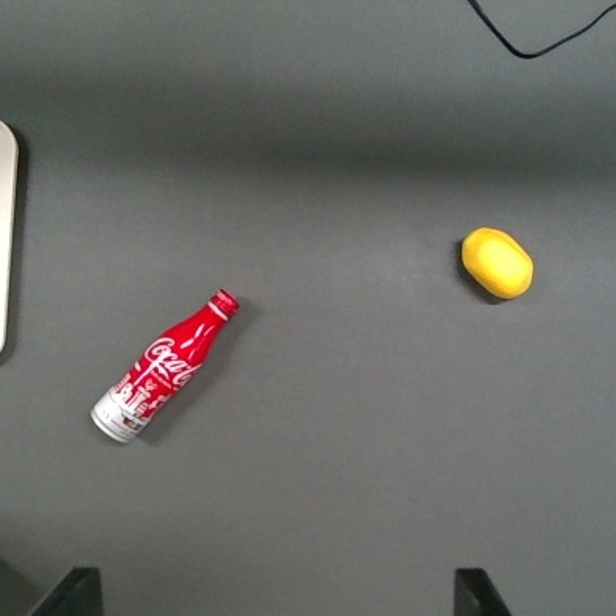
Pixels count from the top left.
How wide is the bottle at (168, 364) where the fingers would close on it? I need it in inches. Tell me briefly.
To grasp the bottle at (168, 364), the gripper must open about 2.1 inches.

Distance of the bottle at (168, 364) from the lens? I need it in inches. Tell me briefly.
The bottle at (168, 364) appears at a camera distance of 24.0 inches.

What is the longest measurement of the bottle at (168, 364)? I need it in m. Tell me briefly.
At its longest, the bottle at (168, 364) measures roughly 0.194 meters.

